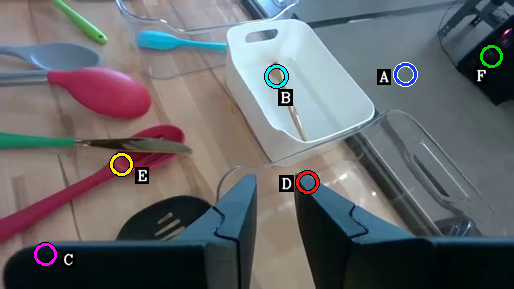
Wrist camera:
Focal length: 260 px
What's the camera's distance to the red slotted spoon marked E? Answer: About 292mm
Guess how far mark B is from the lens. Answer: About 424mm
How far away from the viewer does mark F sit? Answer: About 2009mm
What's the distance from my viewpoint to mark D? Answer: About 96mm
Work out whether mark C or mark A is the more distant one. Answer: Mark A
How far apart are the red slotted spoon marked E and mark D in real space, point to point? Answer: About 259mm
